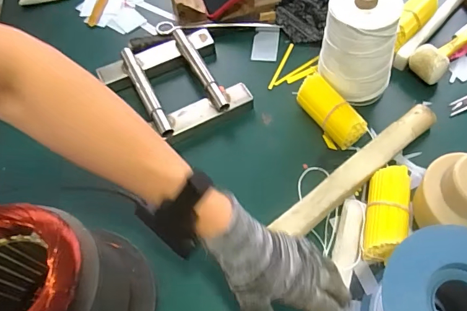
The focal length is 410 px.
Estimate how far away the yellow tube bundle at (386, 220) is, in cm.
54.6
